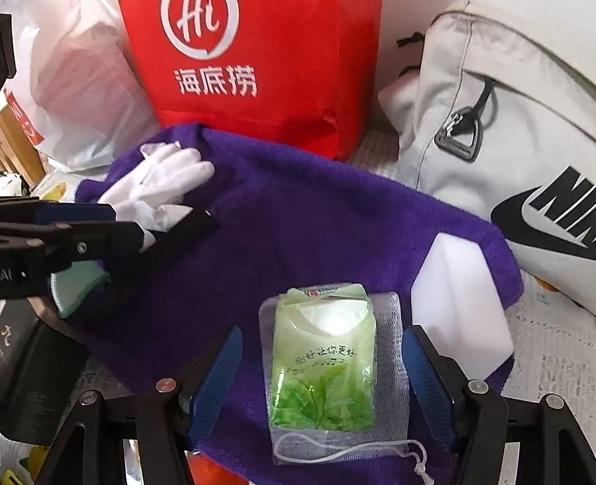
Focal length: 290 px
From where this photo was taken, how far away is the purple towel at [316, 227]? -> approximately 22.0 centimetres
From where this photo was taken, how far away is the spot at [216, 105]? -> approximately 23.7 centimetres
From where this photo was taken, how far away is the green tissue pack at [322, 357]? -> approximately 13.5 centimetres
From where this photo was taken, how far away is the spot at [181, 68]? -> approximately 21.4 centimetres
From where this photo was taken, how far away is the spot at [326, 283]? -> approximately 19.2 centimetres
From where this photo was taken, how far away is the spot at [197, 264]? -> approximately 21.0 centimetres
